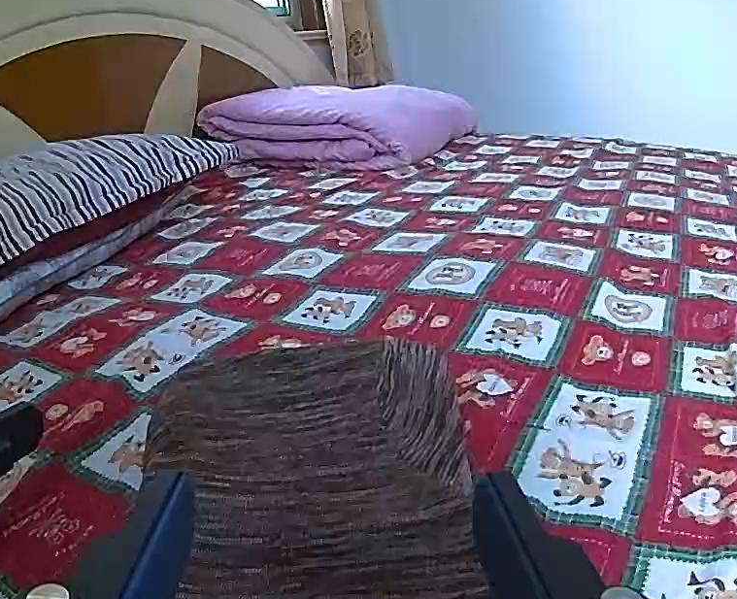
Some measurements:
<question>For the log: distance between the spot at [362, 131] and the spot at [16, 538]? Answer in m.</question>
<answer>approx 1.014 meters</answer>
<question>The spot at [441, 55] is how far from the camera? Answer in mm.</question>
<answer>That's 2235 millimeters.</answer>
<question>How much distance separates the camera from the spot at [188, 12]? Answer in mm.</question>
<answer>Maybe 1303 millimeters.</answer>
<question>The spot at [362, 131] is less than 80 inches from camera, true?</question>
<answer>Yes.</answer>
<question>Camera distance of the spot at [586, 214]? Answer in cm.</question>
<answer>About 83.3 centimeters from the camera.</answer>
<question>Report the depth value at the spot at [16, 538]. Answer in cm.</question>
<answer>Looks like 31.7 centimeters.</answer>
